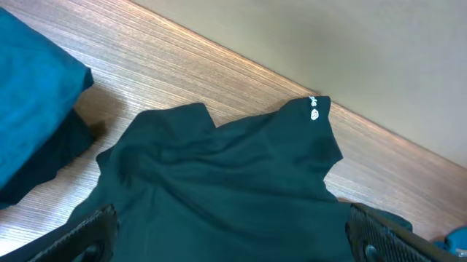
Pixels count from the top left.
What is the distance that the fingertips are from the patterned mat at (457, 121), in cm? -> can't see any patterned mat
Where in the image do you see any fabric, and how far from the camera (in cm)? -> (233, 196), 36.7 centimeters
